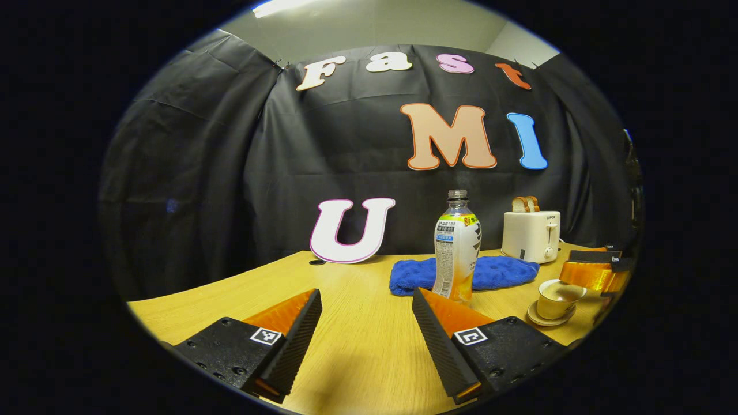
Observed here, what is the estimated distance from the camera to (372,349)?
0.17m

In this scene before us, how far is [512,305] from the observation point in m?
0.22

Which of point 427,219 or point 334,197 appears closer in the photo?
point 427,219

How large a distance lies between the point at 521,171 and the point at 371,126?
2.367 feet

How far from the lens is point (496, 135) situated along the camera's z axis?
61.6cm

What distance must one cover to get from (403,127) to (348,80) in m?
0.48

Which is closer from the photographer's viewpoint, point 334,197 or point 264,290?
point 264,290

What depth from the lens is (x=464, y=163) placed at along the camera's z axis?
2.166 ft

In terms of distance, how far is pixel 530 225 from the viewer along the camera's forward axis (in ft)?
1.30

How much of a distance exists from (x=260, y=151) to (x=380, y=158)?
61.9 centimetres

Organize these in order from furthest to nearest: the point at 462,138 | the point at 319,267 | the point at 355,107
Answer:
the point at 355,107 > the point at 462,138 > the point at 319,267

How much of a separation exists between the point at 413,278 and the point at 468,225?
0.21 meters

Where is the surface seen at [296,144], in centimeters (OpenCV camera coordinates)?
(-38.7, -38.3, 83.8)

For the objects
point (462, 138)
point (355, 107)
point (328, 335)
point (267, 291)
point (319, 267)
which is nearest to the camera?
point (328, 335)

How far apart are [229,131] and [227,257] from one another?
0.67m

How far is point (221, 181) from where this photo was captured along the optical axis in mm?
615

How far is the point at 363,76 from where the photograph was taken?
2.418 ft

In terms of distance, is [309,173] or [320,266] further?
[309,173]

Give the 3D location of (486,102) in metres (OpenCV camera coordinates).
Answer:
(0.544, -0.581, 0.606)

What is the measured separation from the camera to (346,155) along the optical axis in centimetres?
79.6

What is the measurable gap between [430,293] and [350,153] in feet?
2.52

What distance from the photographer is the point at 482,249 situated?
26.80 inches

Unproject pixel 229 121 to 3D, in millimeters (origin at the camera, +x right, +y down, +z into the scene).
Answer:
(-696, -497, 599)
